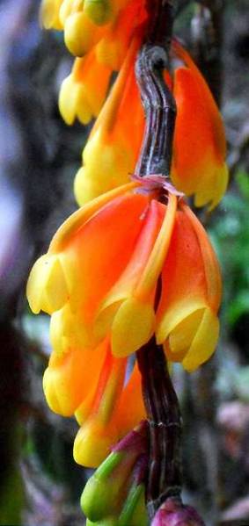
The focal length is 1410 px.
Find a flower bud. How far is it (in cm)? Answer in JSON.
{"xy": [120, 484], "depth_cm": 20.4}
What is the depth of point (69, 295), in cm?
20.6
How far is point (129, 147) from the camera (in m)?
0.26
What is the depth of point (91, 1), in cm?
23.4
